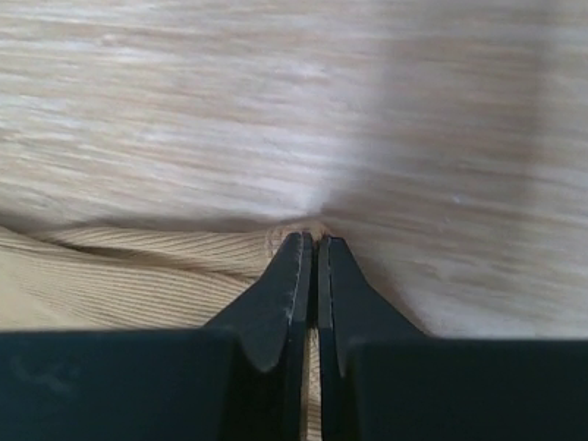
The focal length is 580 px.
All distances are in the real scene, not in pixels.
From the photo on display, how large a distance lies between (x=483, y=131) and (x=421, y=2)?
0.103 feet

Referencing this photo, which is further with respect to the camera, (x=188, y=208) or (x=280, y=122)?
(x=188, y=208)

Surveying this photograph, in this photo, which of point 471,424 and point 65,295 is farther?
point 65,295

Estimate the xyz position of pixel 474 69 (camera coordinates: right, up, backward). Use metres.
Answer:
(0.039, 0.033, -0.120)

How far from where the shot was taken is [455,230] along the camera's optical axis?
13.6 centimetres

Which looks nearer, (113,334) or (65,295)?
(113,334)

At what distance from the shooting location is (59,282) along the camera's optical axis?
201 millimetres

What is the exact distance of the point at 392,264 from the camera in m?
0.15

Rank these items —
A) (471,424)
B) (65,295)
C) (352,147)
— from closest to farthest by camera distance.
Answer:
(471,424)
(352,147)
(65,295)

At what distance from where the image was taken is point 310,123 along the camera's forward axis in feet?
0.47

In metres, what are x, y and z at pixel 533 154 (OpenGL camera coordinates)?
(0.052, 0.014, -0.122)

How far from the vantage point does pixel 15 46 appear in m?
0.18

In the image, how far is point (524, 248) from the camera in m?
0.13

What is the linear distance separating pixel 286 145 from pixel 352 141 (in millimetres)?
18

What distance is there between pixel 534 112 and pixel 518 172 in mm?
14

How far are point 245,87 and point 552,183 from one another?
7.8 cm

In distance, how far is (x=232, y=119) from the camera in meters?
0.15

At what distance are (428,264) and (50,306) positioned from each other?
5.46 inches

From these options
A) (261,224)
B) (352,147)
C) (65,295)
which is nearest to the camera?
(352,147)

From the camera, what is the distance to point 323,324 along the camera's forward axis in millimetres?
89

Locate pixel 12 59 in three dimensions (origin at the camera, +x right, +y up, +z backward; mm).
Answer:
(-88, 51, -180)

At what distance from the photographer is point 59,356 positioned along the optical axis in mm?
35
